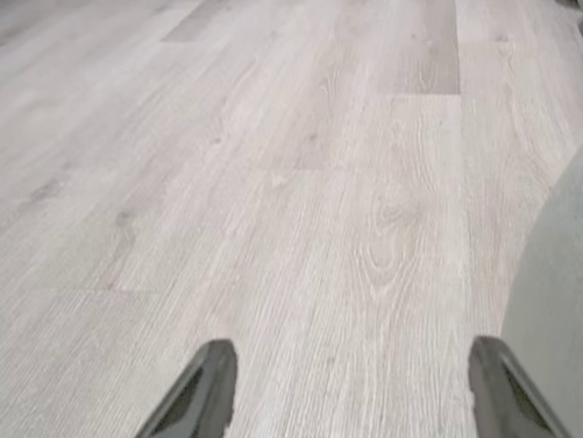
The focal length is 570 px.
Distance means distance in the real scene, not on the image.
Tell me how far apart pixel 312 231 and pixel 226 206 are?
0.493 feet

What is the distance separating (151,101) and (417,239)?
0.70 m

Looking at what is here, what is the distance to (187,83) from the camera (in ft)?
4.27

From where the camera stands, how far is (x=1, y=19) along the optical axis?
1879mm

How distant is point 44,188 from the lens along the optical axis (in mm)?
991

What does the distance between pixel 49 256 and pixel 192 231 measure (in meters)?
0.20

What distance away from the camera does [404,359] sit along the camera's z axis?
606mm

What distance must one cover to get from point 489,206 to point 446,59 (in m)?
0.59

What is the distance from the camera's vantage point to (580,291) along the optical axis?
25.7cm

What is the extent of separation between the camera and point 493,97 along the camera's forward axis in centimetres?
111.8

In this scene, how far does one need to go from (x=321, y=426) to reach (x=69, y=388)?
0.905ft

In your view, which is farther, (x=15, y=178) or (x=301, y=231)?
(x=15, y=178)

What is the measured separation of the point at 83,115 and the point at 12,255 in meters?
0.45

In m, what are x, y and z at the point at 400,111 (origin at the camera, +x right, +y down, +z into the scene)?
(0.209, -0.201, 1.104)

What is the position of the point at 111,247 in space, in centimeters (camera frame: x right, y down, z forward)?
(-24.8, 4.2, 83.3)

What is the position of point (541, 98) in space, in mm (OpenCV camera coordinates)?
(478, -229, 1089)

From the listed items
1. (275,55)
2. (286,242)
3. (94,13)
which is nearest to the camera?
(286,242)

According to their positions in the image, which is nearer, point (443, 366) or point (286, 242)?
point (443, 366)

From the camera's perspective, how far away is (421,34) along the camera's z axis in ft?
4.74

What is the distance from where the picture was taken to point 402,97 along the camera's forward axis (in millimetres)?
1158

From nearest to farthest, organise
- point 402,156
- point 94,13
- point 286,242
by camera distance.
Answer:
point 286,242
point 402,156
point 94,13

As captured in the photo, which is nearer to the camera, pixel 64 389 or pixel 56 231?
pixel 64 389

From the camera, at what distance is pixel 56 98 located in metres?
1.31
